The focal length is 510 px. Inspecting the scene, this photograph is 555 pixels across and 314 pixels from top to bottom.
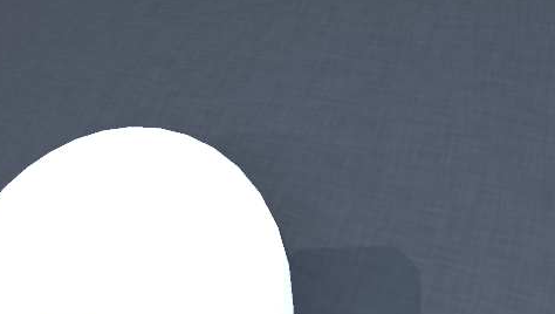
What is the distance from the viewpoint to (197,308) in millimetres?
196

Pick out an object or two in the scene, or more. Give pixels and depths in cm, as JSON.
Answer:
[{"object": "plate", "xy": [118, 271], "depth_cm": 21.5}]

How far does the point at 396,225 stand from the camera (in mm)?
196

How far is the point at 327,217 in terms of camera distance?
0.206 meters

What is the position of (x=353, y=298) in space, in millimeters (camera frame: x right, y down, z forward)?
(28, 52, 186)

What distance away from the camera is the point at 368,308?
0.182 metres

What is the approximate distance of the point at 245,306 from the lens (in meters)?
0.181

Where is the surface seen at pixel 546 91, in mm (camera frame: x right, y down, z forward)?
(119, -31, 208)

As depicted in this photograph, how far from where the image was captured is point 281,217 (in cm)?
21.2

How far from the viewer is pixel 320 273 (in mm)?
194

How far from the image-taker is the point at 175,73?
275 mm
